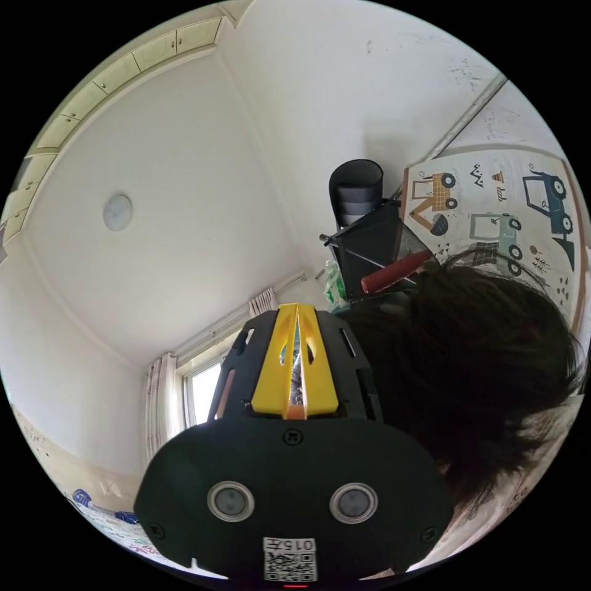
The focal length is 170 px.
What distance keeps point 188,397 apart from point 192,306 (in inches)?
95.26

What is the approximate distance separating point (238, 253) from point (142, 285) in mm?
2222

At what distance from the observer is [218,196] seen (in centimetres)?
248.4

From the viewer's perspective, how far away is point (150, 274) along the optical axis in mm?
2712

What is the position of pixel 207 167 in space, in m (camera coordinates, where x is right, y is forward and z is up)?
(-1.441, 2.069, 2.149)

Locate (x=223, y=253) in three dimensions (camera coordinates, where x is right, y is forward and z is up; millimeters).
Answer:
(-1483, 3241, 967)

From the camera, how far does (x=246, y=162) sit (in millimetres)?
2292

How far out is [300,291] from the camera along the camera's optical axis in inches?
165.86

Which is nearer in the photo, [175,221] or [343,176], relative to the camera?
[343,176]

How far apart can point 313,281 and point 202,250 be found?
103.91 inches

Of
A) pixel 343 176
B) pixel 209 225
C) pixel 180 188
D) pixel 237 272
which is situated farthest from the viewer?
pixel 237 272

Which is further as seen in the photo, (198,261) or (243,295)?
(243,295)

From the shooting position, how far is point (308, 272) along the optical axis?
438.6 centimetres

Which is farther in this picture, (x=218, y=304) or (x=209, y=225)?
(x=218, y=304)

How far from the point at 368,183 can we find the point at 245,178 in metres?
2.532

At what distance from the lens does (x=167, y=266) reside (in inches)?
110.75

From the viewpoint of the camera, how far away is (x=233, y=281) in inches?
148.73

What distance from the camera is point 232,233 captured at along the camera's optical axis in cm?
305.0

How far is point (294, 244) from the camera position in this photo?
3.847m

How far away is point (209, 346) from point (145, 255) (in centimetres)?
266.0

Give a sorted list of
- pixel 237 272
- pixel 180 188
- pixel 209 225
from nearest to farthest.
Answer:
pixel 180 188, pixel 209 225, pixel 237 272

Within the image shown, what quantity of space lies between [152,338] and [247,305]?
279.3 cm

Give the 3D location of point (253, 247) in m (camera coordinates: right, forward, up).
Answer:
(-0.904, 3.456, 1.130)
